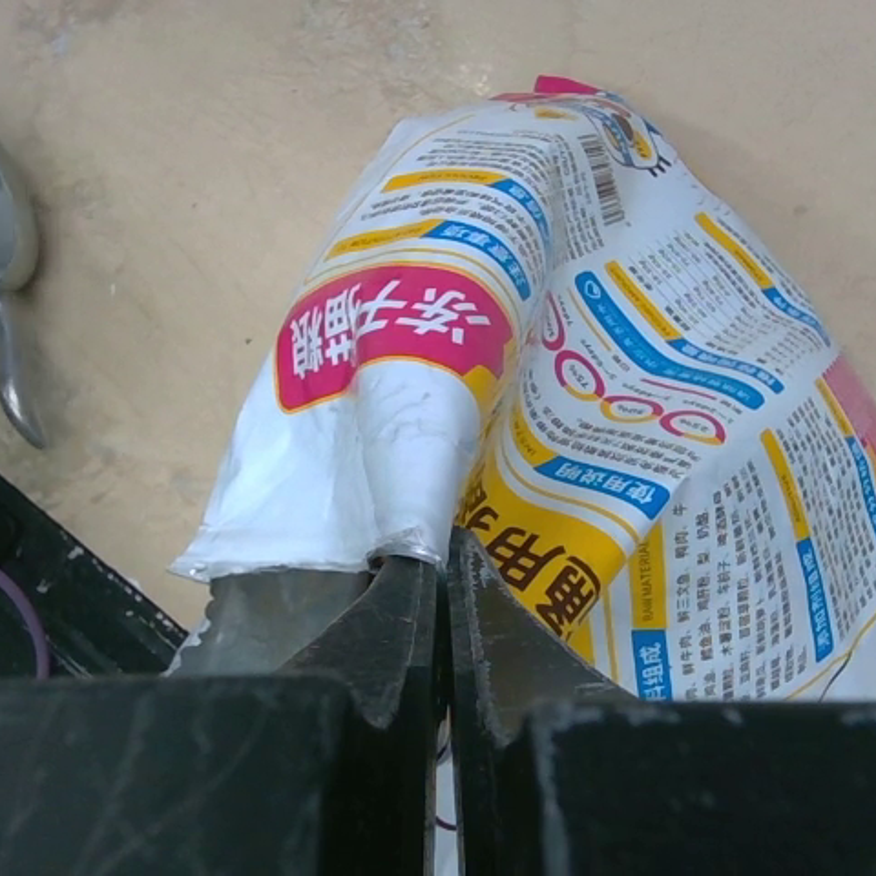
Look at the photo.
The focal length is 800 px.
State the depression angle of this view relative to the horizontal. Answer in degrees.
76°.

